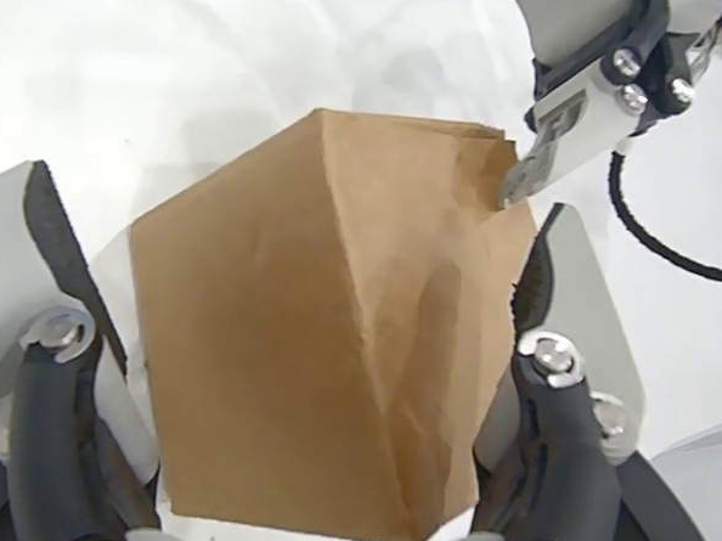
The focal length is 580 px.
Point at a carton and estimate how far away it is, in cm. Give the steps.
Location: (309, 379)
Edges: (286, 530), (349, 112)
Size in pixels = √((349 - 286)² + (530 - 112)²) = 423 px
Physical size ≈ 8.4 cm
Distance from the camera = focal length × physical size / size in pixels = 580 × 8.4 / 423 = 11.5 cm
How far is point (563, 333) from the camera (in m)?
0.09
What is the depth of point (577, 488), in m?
0.07
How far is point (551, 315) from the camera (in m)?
0.10
